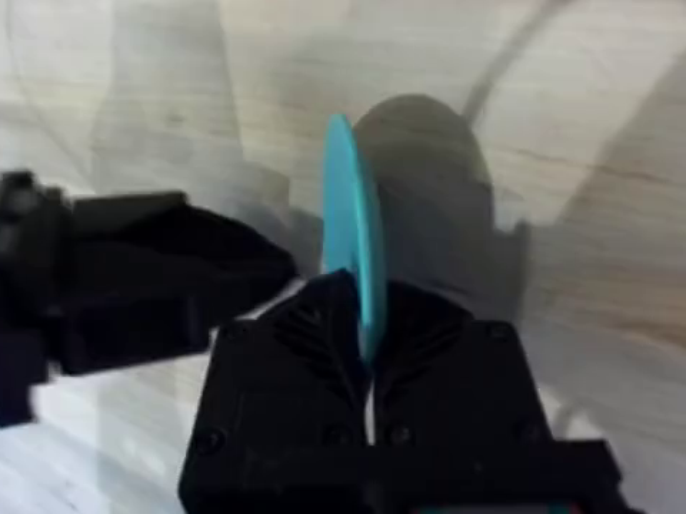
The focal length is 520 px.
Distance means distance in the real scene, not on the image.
point-to-point distance pixel column 249, row 267–pixel column 22, row 346 - 8.9 cm
pixel column 133, row 490 distance from lens - 43.4 cm
distance from pixel column 133, row 490 to pixel column 233, row 300 - 30.0 cm
pixel column 233, row 300 or pixel column 22, row 346 farther away - pixel column 233, row 300
camera range to pixel column 478, row 84 - 20.4 cm
pixel column 249, row 267 distance from viewpoint - 23.5 cm
dist pixel column 478, row 84 to pixel column 639, row 170 - 6.8 cm
range to pixel column 639, row 170 - 18.5 cm
